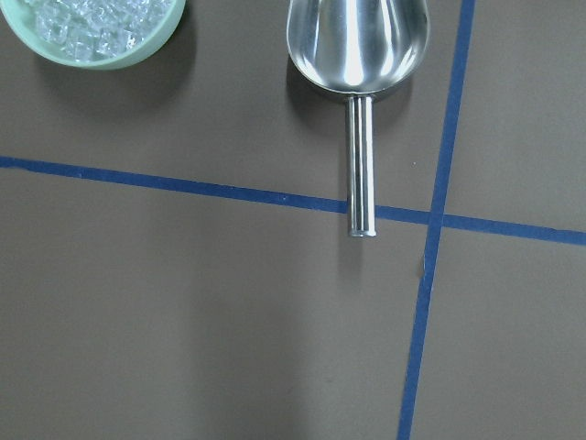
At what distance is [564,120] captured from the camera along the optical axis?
31.6cm

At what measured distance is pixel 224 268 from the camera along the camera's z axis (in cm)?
33.9

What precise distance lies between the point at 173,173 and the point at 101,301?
121 millimetres

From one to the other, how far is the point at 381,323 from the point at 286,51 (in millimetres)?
224

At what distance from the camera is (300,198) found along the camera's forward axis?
1.092 feet

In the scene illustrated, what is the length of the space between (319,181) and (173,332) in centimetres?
16.9

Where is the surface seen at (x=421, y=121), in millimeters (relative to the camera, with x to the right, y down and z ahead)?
(98, -74, 324)

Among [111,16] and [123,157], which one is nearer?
[111,16]

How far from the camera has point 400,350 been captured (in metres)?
0.329

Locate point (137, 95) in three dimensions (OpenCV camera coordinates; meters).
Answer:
(-0.126, -0.099, 0.341)

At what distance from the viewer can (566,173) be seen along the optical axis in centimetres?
31.7

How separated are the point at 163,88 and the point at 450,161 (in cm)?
23.3

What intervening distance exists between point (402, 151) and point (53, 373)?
0.338m

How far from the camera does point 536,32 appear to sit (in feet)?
1.038

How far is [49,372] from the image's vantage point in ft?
1.157

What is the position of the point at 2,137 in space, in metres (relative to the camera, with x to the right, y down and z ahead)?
(-0.243, -0.067, 0.351)

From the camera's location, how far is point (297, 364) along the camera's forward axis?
1.101 feet

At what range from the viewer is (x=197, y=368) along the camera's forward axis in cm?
34.2

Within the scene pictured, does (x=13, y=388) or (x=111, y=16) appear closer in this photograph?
(x=111, y=16)

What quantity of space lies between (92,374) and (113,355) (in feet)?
0.079

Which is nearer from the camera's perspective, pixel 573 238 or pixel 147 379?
pixel 573 238
